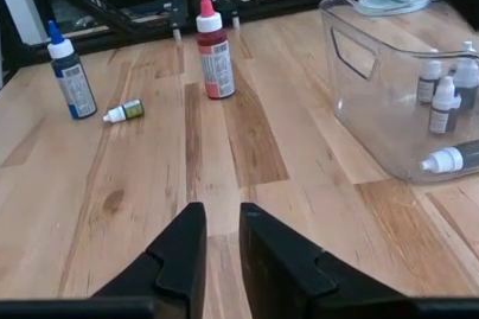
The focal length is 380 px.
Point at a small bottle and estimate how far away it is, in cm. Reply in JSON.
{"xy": [212, 36], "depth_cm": 42.7}
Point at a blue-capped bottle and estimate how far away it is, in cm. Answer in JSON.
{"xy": [68, 65], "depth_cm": 45.8}
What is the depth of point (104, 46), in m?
0.732
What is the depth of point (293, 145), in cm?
35.7
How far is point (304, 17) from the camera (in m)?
0.662
